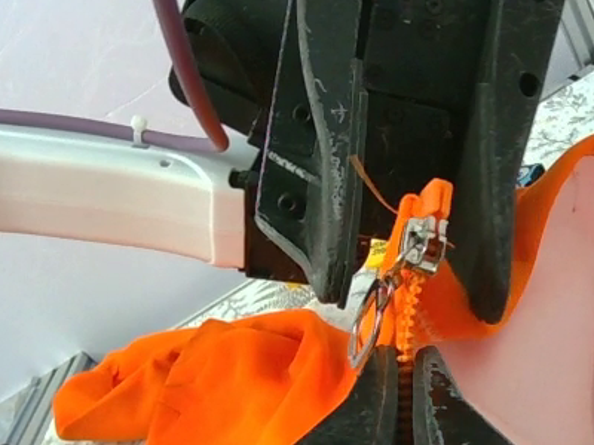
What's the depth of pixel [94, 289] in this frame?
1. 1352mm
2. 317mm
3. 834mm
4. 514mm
3
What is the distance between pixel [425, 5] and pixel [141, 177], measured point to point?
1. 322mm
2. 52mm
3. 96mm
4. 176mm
4
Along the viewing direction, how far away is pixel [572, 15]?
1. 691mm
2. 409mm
1
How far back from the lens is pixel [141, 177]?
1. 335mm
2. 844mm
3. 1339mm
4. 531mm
1
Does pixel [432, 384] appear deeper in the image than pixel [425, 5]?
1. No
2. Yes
1
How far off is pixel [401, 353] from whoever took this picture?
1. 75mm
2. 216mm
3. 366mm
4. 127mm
4
